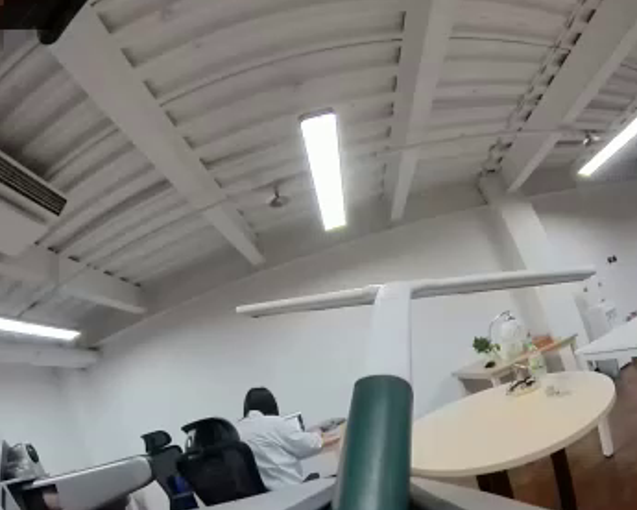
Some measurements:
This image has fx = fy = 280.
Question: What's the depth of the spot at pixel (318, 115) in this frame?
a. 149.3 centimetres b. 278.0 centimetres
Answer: a

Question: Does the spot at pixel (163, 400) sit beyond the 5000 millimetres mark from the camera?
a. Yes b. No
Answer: b

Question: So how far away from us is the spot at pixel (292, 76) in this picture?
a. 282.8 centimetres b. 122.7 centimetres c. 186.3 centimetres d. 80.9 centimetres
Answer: c

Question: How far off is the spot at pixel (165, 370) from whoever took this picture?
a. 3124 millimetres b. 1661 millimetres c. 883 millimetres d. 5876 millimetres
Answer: a

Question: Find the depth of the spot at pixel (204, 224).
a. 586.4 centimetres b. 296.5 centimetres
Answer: b

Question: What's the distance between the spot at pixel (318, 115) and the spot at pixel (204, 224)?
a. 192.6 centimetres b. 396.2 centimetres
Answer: a

